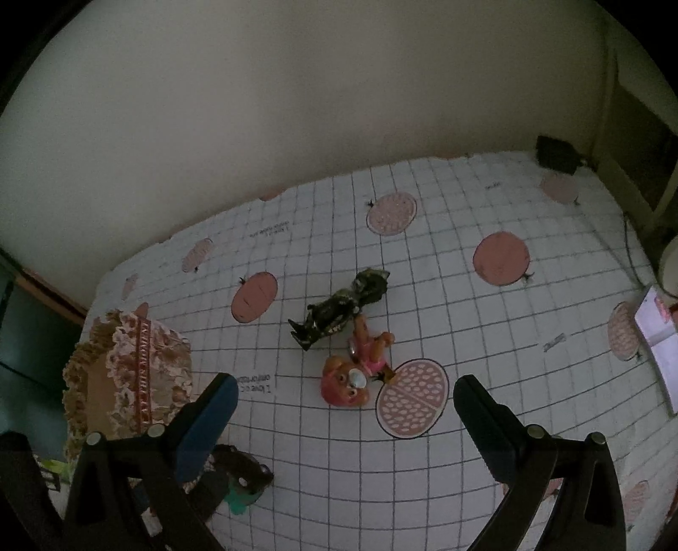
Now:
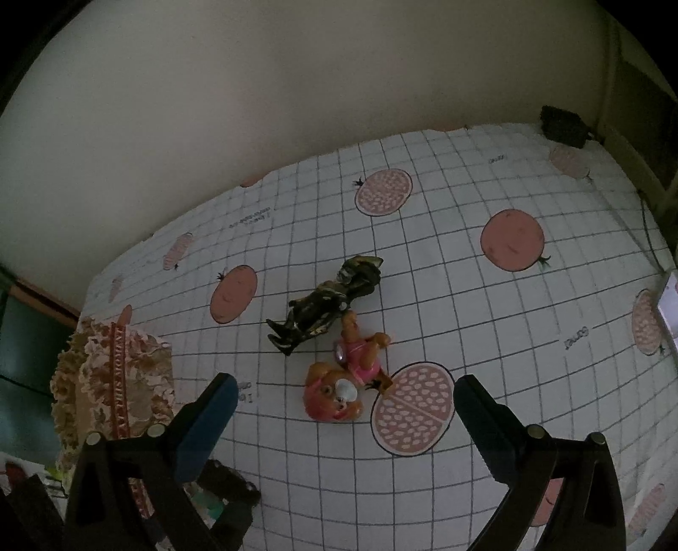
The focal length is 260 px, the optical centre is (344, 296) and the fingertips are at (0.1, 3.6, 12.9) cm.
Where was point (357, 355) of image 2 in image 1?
[367, 350]
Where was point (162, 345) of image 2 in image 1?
[182, 340]
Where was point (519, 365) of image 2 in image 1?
[502, 364]
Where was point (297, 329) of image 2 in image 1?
[316, 328]
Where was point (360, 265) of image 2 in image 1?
[371, 277]
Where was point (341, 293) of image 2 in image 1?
[354, 299]
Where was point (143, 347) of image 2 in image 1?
[166, 340]
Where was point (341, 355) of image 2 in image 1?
[354, 349]
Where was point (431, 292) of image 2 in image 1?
[429, 301]
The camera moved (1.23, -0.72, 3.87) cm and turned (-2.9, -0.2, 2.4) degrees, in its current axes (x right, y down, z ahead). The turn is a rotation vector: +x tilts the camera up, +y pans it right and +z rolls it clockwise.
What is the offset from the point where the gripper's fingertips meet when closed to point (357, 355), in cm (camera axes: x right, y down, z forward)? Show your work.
Match in image 1: (367, 350)
Lens distortion: small
With the camera's turn undone = (367, 350) rotated by (2.9, 0.2, -2.4) degrees = (370, 335)
Disparity in y = 335 − 355 = -20 px
Pixels from centre = 335 − 296 = 39 px
Depth = (focal length × move down − pixels from centre × move ahead) ÷ disparity = (260 × (-0.72) − 39 × 3.87) ÷ (-20) = (-187.2 − 150.93) ÷ (-20) = -338.13 ÷ (-20) = 16.9 cm
Right of the camera ≈ 0.9 cm
Down from the camera ≈ 4.0 cm
From the fingertips = (right, down, depth) − fingertips = (0.9, 4.0, 16.9) − (0.1, 3.6, 12.9) = (0.8, 0.4, 4.0) cm
Between the fingers? no
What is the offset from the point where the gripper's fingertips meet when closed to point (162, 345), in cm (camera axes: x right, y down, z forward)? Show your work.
Match in image 1: (182, 340)
Lens distortion: too large to triangulate
Depth by eye ≈ 25.6 cm
Right of the camera ≈ -22.3 cm
Down from the camera ≈ 6.1 cm
From the fingertips = (right, down, depth) − fingertips = (-22.3, 6.1, 25.6) − (0.1, 3.6, 12.9) = (-22.4, 2.5, 12.7) cm
Between the fingers? no
